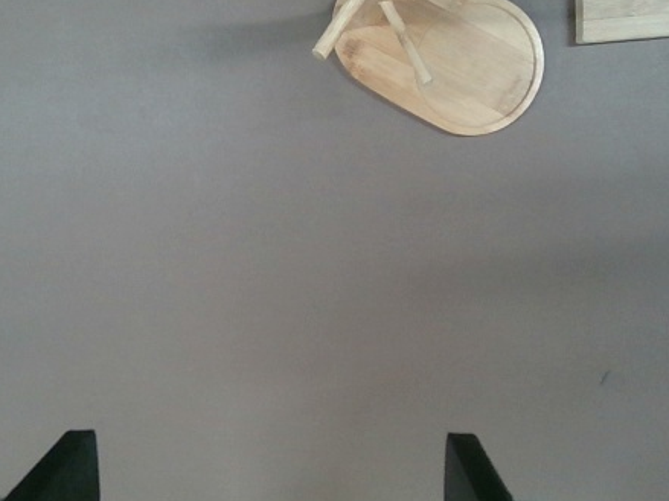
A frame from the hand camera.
What is the depth value of point <25, 20>? No need to be exact.
Answer: 58 centimeters
Can you estimate how far point <172, 395> is from point <415, 372>? No need to be exact.
Answer: 27 centimeters
How far would I have to move to get from point <108, 379> to point <403, 72> in a straight line? No need to be exact.
Answer: 46 centimeters
Is point <403, 72> nearer than 90 centimeters to the camera or not? (Y/N)
Answer: Y
